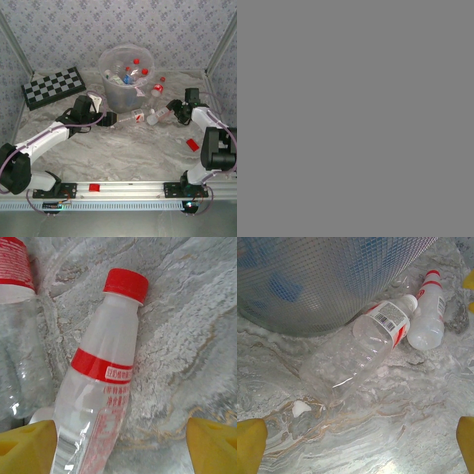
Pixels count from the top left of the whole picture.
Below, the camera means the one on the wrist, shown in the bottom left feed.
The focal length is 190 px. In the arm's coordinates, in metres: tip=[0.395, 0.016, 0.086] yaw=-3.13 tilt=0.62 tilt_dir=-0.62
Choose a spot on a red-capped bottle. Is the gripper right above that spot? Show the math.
Red-capped bottle: at (104, 380)
Where the gripper would land: (164, 393)
Offset right in the image ≈ -0.027 m
Offset up in the image ≈ 0.016 m
Image right, in the arm's axes = (cos(yaw), sin(yaw)) = (cos(-3.13), sin(-3.13)) = (-1.000, -0.012)
Image up, in the arm's axes = (-sin(yaw), cos(yaw)) = (0.012, -1.000)
Move = offset right · image right + offset up · image up = -0.027 · (-1.000, -0.012) + 0.016 · (0.012, -1.000) = (0.027, -0.016) m
New position = tip + move = (0.395, 0.016) + (0.027, -0.016) = (0.422, 0.000) m
Length of the move = √(0.027² + (-0.016)²) = 0.031 m
Lined up (within 0.02 m)? 0.031 ≥ 0.02, so no
